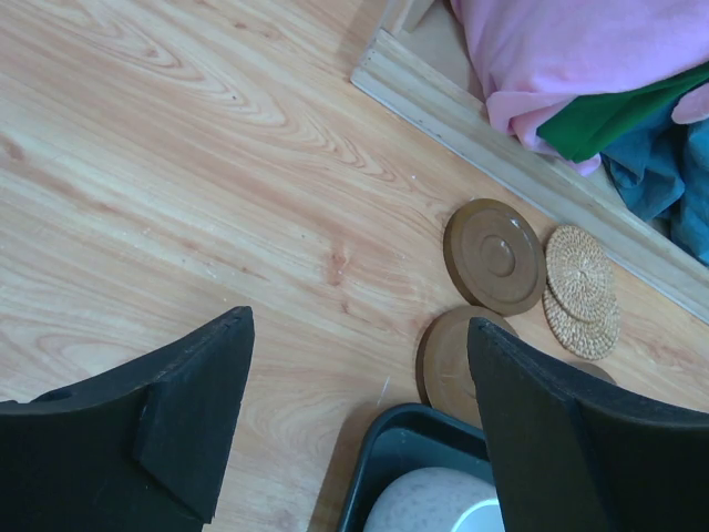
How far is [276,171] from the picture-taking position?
0.32m

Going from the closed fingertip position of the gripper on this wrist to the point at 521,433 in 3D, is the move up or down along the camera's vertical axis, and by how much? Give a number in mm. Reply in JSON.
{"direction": "down", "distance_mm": 19}

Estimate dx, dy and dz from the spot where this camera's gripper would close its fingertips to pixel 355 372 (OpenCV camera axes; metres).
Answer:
(-0.004, 0.054, 0.156)

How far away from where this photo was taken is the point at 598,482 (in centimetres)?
6.7

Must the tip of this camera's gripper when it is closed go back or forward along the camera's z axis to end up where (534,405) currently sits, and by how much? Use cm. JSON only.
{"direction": "back", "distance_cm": 5.7}

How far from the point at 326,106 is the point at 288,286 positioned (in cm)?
16.1

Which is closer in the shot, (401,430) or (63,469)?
(63,469)

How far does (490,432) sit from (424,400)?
0.21 metres

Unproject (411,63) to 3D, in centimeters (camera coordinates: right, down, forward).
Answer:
(4.0, -16.5, 34.5)

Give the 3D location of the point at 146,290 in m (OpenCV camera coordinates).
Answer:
(-0.130, 0.013, 0.260)

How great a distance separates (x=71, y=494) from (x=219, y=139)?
28.5 centimetres

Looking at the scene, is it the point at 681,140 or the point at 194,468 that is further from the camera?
the point at 681,140

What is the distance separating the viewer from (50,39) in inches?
10.89

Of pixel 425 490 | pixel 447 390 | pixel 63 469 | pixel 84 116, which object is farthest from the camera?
pixel 447 390

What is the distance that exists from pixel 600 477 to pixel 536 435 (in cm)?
2.4

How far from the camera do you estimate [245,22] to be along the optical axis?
13.73 inches

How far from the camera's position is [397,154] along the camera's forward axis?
1.249 ft

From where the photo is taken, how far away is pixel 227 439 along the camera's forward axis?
12.4 cm

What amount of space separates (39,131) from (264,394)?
8.30 inches

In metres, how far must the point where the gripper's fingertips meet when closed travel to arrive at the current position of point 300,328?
0.15

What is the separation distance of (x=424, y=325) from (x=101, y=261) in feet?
0.75

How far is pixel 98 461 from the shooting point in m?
0.06

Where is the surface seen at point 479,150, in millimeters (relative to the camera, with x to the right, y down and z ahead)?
(109, -111, 400)

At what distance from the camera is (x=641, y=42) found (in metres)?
0.25

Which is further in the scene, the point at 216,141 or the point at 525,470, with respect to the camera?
the point at 216,141

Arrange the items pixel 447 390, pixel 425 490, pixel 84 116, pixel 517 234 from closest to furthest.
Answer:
pixel 425 490 < pixel 84 116 < pixel 447 390 < pixel 517 234

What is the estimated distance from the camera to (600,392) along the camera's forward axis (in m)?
0.08
